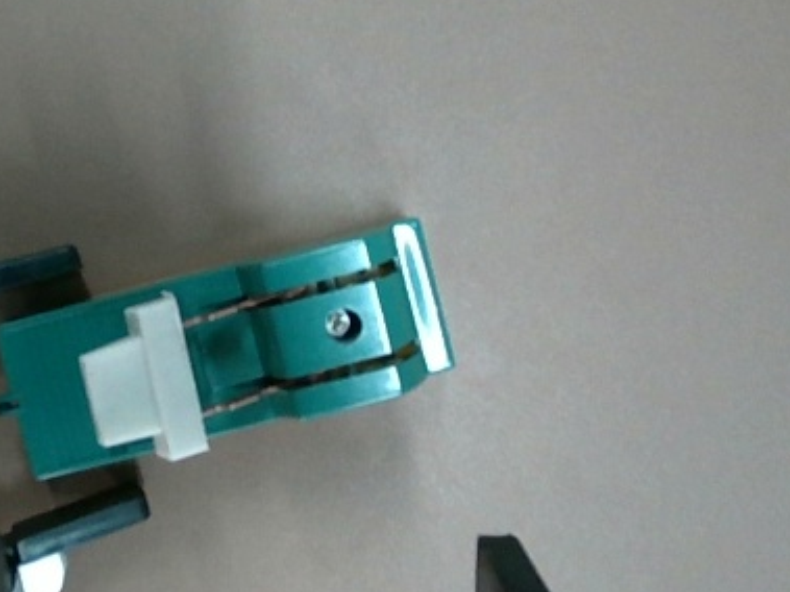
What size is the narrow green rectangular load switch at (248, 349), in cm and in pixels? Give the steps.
Physical size ≈ 12.1 cm
Edges: (4, 413), (438, 301)
Size in pixels = √((438 − 4)² + (413 − 301)²) = 448 px
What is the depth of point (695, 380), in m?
0.250
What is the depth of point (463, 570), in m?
0.251
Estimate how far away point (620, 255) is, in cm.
24.7
